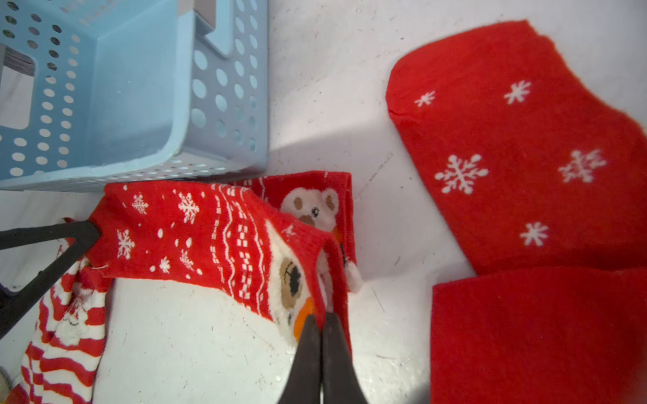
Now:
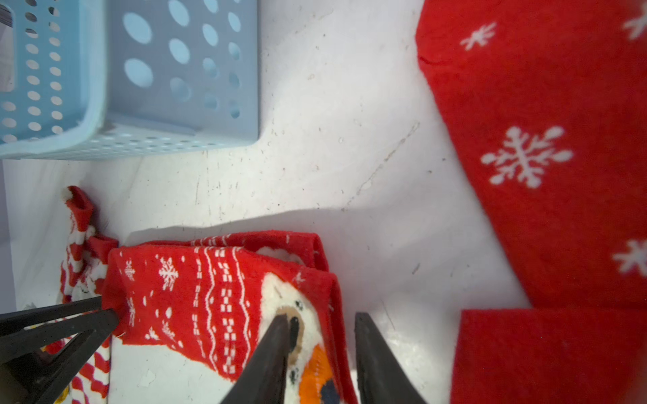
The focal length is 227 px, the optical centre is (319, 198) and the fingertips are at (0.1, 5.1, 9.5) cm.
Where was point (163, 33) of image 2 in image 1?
[212, 90]
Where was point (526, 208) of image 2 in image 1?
[465, 208]
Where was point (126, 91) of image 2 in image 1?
[191, 130]
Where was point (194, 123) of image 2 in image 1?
[227, 153]
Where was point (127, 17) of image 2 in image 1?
[194, 81]
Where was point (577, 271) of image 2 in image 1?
[500, 247]
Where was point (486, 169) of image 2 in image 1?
[439, 183]
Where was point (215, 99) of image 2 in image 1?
[241, 136]
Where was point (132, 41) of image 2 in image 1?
[195, 96]
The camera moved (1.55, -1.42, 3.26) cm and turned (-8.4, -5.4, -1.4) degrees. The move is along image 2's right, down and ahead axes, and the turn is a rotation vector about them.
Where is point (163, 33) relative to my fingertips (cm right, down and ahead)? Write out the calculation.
Match in image 1: (212, 90)
Lens distortion: small
With the camera's turn undone = (212, 90) rotated by (8.4, 5.4, 1.4) degrees = (232, 49)
Parallax in x = 232 - 163 = 69 px
Pixels from centre = 232 - 319 = -87 px
Depth = (focal length * move right - pixels from centre * move ahead) / parallax = (227 * 1.55 - (-87) * 3.26) / 69 = (351.85 - (-283.62)) / 69 = 635.47 / 69 = 9.2 cm
Right of the camera ~ -6.3 cm
Down from the camera ~ -6.3 cm
From the fingertips = (right, down, depth) - fingertips = (-6.3, -6.3, 9.2) - (0.1, 5.1, 9.5) = (-6.4, -11.4, -0.3) cm
If I closed now, would that point be between the fingertips? no
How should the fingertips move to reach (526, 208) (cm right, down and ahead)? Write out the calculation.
Match in image 1: (465, 208)
Lens distortion: small
With the camera's turn undone = (465, 208) rotated by (8.4, 5.4, 1.4) degrees = (498, 178)
Parallax in y = 178 - 208 = -30 px
Pixels from centre = 178 - 198 = -20 px
Depth = (focal length * move down - pixels from centre * move ahead) / parallax = (227 * (-1.42) - (-20) * 3.26) / (-30) = (-322.34 - (-65.2)) / (-30) = -257.14 / (-30) = 8.6 cm
Right of the camera = (x - centre x) * depth / focal length = (526 - 319) * 8.6 / 227 = 7.8 cm
Down from the camera = (y - centre y) * depth / focal length = (208 - 198) * 8.6 / 227 = 0.4 cm
From the fingertips = (right, down, depth) - fingertips = (7.8, 0.4, 8.6) - (0.1, 5.1, 9.5) = (7.7, -4.7, -0.9) cm
If I closed now, would that point be between the fingertips? no
